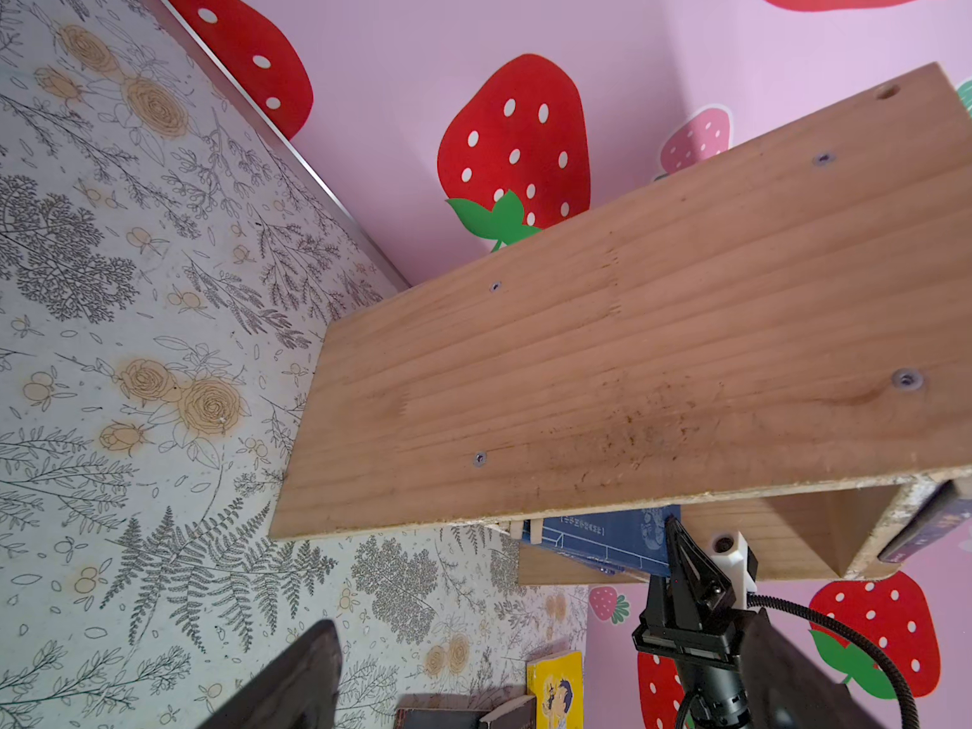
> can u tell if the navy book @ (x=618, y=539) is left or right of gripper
right
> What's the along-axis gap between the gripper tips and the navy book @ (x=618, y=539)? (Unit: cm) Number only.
18.0
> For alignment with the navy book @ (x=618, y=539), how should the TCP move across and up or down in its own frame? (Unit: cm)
5.5 to the right, 15.1 down
